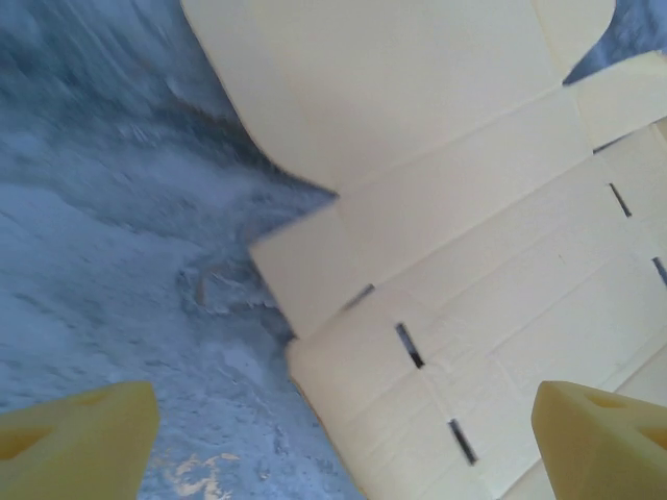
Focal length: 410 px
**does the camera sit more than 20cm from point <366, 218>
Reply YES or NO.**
NO

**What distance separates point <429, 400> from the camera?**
0.169m

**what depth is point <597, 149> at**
0.230m

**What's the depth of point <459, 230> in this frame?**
0.188m

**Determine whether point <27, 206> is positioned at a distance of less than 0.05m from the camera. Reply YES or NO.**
NO

